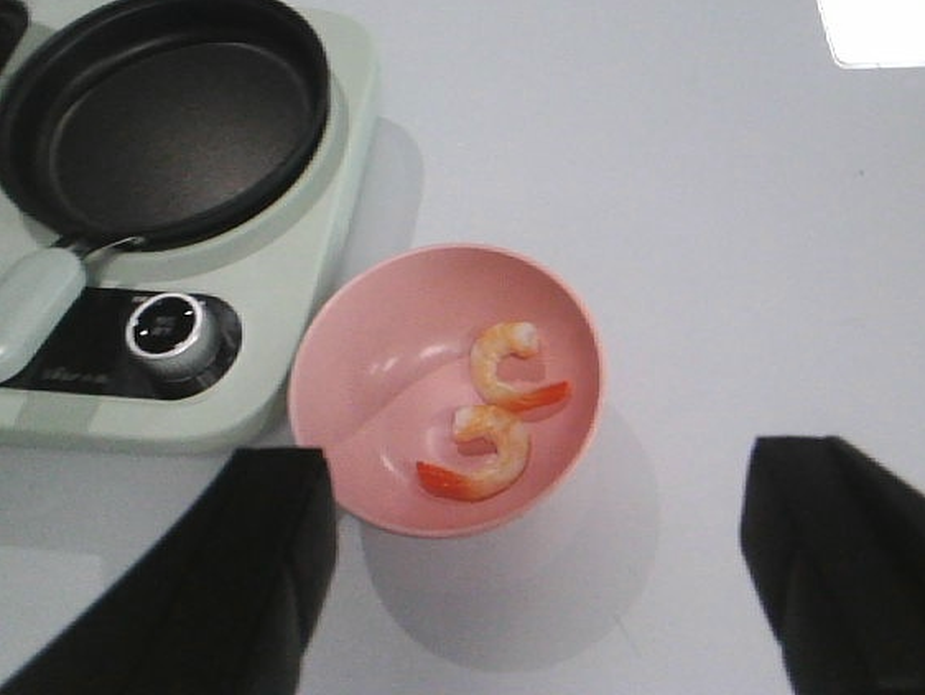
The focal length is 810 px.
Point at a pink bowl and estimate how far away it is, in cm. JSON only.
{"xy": [379, 381], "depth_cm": 38.7}
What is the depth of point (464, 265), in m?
0.38
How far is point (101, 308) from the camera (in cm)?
36.5
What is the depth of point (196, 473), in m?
0.39
